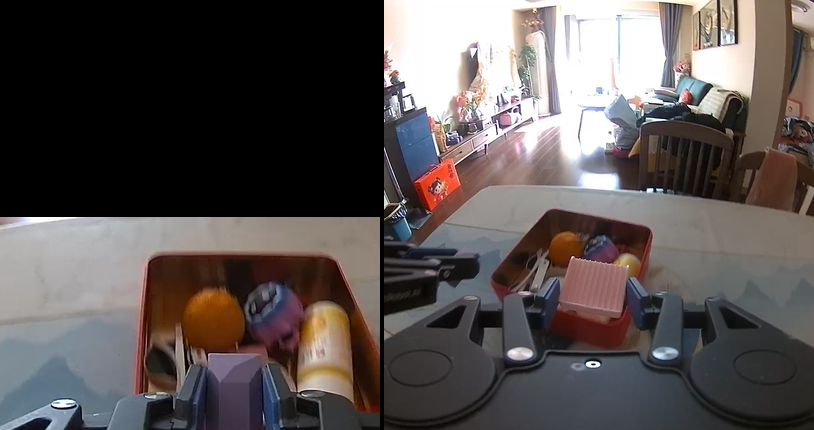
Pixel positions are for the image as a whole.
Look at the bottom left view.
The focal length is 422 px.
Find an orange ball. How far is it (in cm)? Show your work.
Location: (213, 319)
Edges: (181, 320), (244, 320)
Apparent size = 244 − 181 = 63 px
Actual size ≈ 5.2 cm
Depth = focal length × actual size ÷ apparent size = 422 × 5.2 ÷ 63 = 34.8 cm
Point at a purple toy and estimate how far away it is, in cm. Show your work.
Location: (273, 313)
Edges: (244, 309), (301, 322)
Apparent size = √((301 − 244)² + (322 − 309)²) = 58 px
Actual size ≈ 5.2 cm
Depth = focal length × actual size ÷ apparent size = 422 × 5.2 ÷ 58 = 37.8 cm
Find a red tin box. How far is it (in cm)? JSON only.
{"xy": [373, 343], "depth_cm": 32.0}
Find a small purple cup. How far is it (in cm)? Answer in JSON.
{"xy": [234, 397], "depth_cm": 12.8}
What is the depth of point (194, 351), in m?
0.338
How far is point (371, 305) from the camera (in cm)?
45.1
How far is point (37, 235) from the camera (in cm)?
49.4
